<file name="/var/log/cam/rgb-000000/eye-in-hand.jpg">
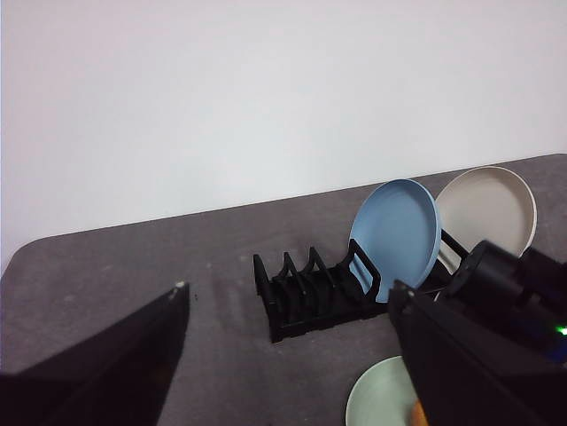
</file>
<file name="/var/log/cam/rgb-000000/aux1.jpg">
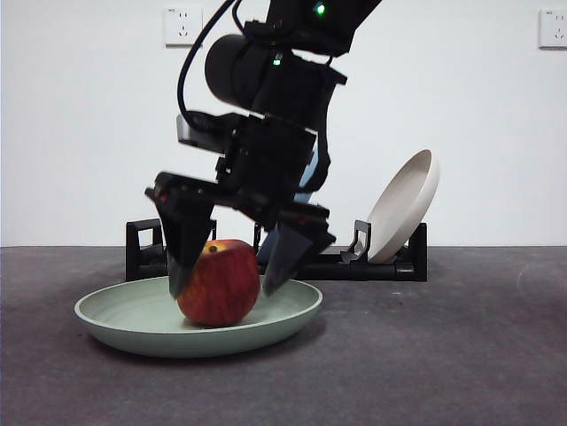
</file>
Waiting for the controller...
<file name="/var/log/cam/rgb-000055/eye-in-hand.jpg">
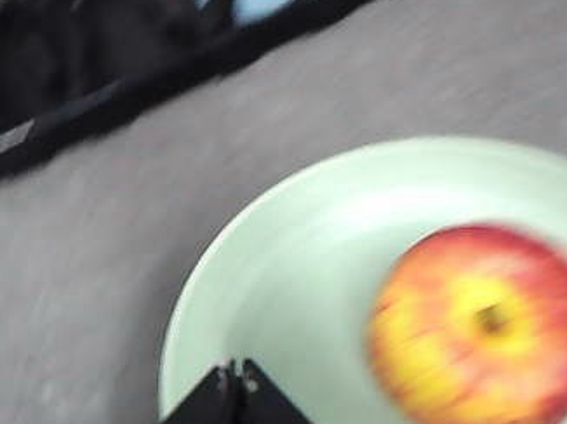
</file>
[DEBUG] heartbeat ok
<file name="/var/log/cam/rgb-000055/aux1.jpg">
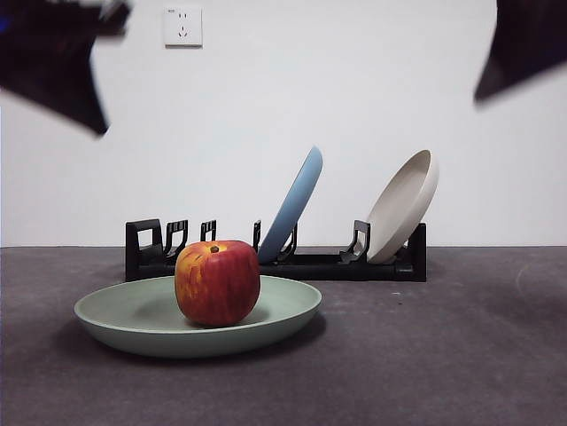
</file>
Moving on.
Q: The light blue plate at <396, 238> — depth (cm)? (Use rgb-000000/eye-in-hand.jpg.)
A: 64.9
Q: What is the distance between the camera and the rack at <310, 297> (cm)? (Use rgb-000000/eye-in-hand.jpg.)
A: 64.7
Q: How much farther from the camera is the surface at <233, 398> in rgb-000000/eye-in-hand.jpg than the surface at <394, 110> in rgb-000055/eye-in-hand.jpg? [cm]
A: 13.9
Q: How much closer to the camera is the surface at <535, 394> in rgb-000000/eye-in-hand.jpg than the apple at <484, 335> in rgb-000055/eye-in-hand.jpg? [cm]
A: 17.0
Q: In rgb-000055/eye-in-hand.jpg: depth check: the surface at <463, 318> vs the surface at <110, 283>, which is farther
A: surface at <110, 283>
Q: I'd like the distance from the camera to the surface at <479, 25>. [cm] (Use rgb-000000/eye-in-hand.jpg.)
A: 85.8
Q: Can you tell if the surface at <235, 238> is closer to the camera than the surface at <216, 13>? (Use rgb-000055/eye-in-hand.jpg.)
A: yes
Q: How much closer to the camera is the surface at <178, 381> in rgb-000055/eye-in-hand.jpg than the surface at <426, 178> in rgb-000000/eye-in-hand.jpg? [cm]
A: 71.9
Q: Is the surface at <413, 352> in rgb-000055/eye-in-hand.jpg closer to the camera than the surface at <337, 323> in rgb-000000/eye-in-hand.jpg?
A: yes
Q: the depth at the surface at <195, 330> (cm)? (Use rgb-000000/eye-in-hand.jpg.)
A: 62.3
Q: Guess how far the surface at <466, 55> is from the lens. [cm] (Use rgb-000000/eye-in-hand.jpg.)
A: 88.6
